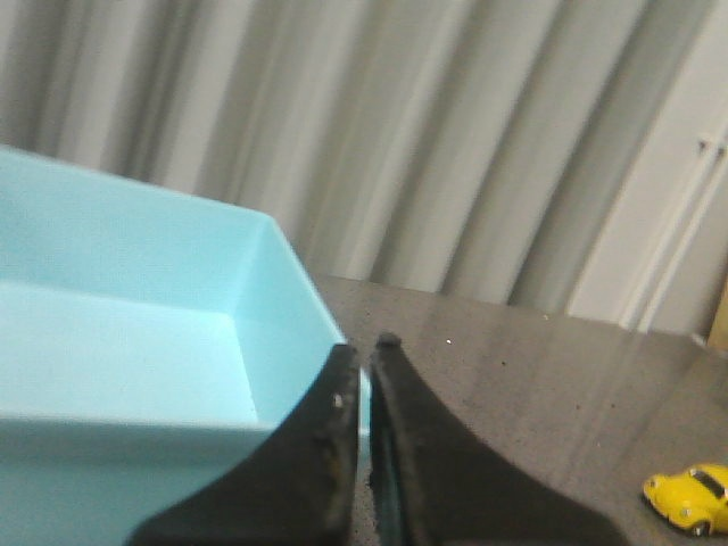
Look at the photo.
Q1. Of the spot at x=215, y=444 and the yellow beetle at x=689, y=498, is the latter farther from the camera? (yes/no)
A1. Yes.

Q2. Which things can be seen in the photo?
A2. Light blue container, yellow toy car, dark gripper, pale curtain-like backdrop

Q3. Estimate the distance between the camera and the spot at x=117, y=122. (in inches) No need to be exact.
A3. 23

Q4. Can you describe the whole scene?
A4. An open, light blue container sits on a brown surface at the left, and a small yellow toy car is partly in view at the lower right. Dark gripper fingers reach up from the bottom edge of the view. Behind the surface are pale vertical folds that look like a curtain or blinds.

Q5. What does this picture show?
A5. A robot's gripper is over a brown surface with an open light blue container on the left and a small yellow toy car on the right.

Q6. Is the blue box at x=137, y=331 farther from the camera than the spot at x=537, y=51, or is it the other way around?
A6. spot at x=537, y=51

